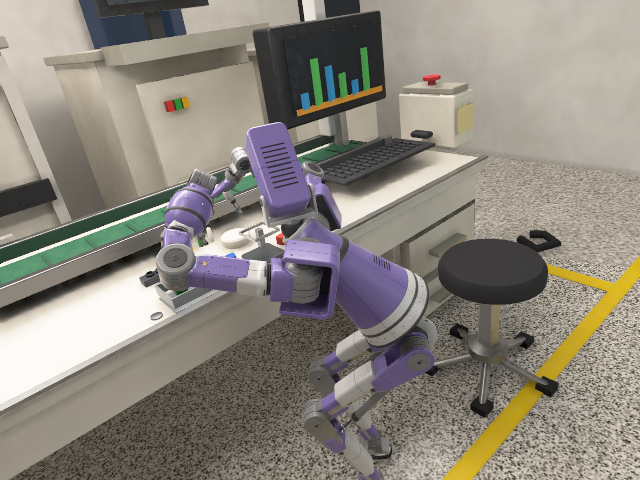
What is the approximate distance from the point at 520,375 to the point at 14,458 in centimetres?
193.9

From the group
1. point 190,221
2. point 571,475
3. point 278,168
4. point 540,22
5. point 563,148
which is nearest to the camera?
point 190,221

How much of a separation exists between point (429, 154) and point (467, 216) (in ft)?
1.392

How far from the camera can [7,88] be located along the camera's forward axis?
2.285 metres

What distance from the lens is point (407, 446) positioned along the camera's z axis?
1862mm

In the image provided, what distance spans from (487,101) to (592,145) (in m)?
1.118

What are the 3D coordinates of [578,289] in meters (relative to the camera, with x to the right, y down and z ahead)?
(1.506, 0.288, 2.640)

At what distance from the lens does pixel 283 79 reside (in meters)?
2.204

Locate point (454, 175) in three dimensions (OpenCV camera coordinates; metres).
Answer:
(0.670, -0.321, 2.259)

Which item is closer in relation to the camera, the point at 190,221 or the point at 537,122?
the point at 190,221

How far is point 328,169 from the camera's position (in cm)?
228.7

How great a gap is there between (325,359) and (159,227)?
0.832 meters

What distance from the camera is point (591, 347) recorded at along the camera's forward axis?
221.7 centimetres

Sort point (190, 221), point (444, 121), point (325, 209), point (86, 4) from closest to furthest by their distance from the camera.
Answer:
point (190, 221), point (325, 209), point (444, 121), point (86, 4)

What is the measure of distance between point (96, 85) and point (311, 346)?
204.0 centimetres

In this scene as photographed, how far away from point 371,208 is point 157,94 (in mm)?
1551

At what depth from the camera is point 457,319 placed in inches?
100.16

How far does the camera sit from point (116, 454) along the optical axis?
202.3cm

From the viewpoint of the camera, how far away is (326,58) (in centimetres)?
231.8

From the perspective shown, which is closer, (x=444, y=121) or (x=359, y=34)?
(x=359, y=34)

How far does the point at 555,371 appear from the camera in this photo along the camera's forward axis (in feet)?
6.904

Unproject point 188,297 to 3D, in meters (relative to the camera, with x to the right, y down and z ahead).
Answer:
(-0.431, 0.189, 1.487)
